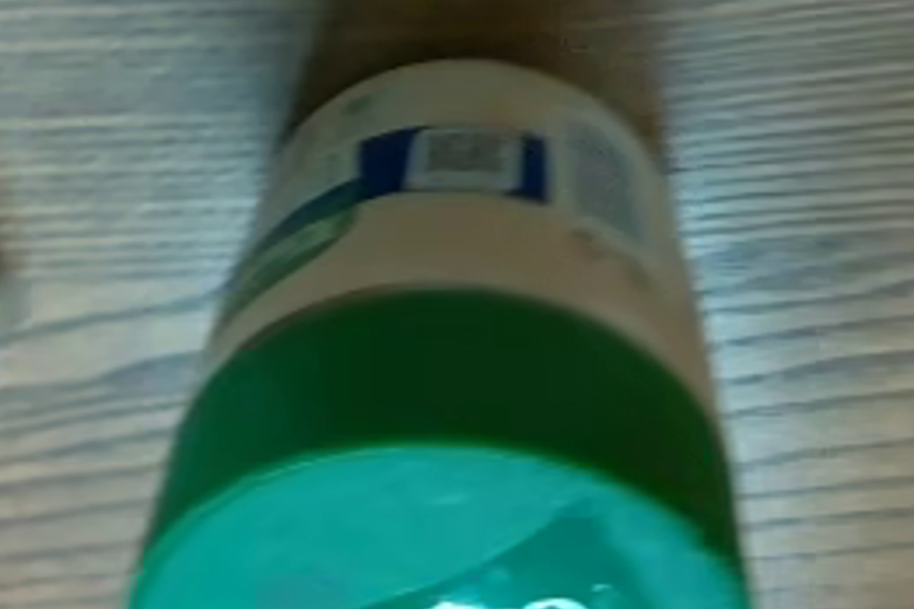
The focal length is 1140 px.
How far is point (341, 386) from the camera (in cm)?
10.8
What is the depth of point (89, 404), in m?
0.211
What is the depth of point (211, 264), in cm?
19.5
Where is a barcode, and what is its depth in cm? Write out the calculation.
Position in the image: (460, 155)
Opposite edges: (411, 159), (516, 159)
Apparent span = 516 − 411 = 105 px
Physical span ≈ 1.3 cm
Distance from the camera = focal length × physical span ÷ apparent span = 1140 × 1.3 ÷ 105 = 14.1 cm
